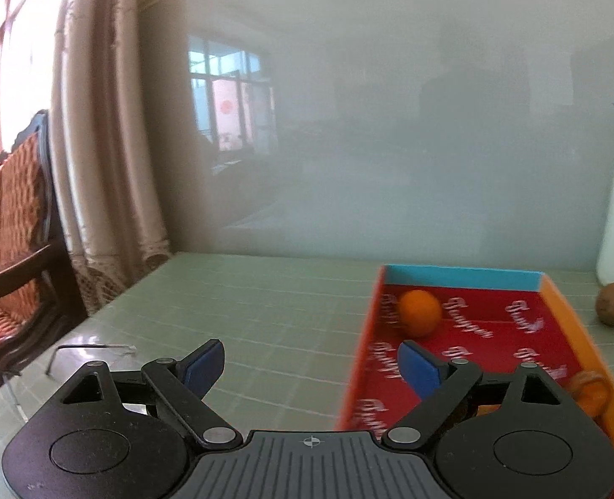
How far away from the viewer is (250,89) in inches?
17.39

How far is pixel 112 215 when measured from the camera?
1.643 feet

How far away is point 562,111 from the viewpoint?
11.55 inches

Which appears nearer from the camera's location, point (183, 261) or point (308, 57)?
point (308, 57)

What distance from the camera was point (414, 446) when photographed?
0.178 feet

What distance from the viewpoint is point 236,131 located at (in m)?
0.47

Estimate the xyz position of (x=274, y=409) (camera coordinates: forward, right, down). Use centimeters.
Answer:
(20.6, -2.4, 11.5)

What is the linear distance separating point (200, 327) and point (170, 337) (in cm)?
3.5

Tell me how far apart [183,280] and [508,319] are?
0.41m

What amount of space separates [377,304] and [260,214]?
31.2cm

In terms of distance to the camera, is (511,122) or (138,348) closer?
(138,348)

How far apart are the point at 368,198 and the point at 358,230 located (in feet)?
0.17

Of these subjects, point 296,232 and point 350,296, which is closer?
point 350,296

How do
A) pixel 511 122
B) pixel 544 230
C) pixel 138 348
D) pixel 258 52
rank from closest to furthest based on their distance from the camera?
1. pixel 138 348
2. pixel 511 122
3. pixel 544 230
4. pixel 258 52

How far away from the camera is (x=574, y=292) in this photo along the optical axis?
0.947 feet

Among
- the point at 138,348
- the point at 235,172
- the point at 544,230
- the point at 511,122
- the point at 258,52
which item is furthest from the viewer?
the point at 235,172

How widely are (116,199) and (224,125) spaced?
244 millimetres

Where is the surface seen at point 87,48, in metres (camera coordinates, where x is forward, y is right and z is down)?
(0.372, -0.391, -0.367)

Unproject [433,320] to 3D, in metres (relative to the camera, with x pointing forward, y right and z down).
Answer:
(0.251, 0.109, 0.060)

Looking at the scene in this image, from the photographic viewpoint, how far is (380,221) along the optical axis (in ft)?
1.47

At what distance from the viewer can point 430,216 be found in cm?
41.8

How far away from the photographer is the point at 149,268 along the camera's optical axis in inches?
21.39

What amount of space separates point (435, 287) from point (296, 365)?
0.480ft
